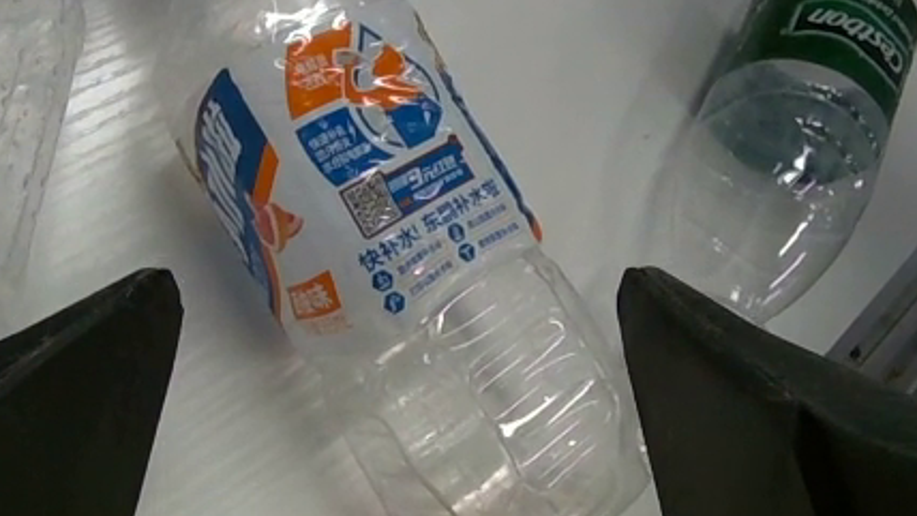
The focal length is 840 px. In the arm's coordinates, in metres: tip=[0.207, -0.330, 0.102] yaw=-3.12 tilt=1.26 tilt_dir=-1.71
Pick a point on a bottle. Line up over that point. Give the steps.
Bottle: pixel (371, 210)
Going straight down, the gripper lands at: (304, 329)
Error right in the image ≈ 0.007 m
Error up in the image ≈ 0.023 m
Image right, in the arm's axes = (cos(yaw), sin(yaw)) = (cos(-3.12), sin(-3.12)) = (-1.000, -0.022)
Image up, in the arm's axes = (-sin(yaw), cos(yaw)) = (0.022, -1.000)
Move = error right · image right + error up · image up = 0.007 · (-1.000, -0.022) + 0.023 · (0.022, -1.000) = (-0.006, -0.023) m
New position = tip + move = (0.207, -0.330) + (-0.006, -0.023) = (0.201, -0.353) m
Length of the move = √((-0.006)² + (-0.023)²) = 0.024 m
Lined up before moving (within 0.02 m)? 0.024 ≥ 0.02, so no
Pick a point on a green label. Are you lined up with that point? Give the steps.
Green label: pixel (847, 20)
Going straight down, the gripper lands at: (304, 329)
Error right in the image ≈ 0.186 m
Error up in the image ≈ 0.117 m
Image right, in the arm's axes = (cos(yaw), sin(yaw)) = (cos(-3.12), sin(-3.12)) = (-1.000, -0.022)
Image up, in the arm's axes = (-sin(yaw), cos(yaw)) = (0.022, -1.000)
Move = error right · image right + error up · image up = 0.186 · (-1.000, -0.022) + 0.117 · (0.022, -1.000) = (-0.183, -0.121) m
New position = tip + move = (0.207, -0.330) + (-0.183, -0.121) = (0.024, -0.451) m
Length of the move = √((-0.183)² + (-0.121)²) = 0.219 m
Lined up (within 0.02 m)? 0.219 ≥ 0.02, so no
